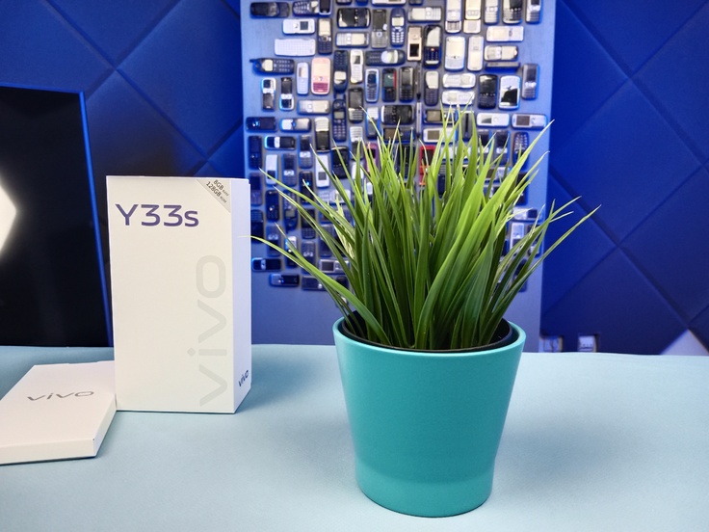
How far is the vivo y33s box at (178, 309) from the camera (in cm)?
42.5
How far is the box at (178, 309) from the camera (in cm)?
42.5
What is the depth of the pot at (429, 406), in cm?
30.8
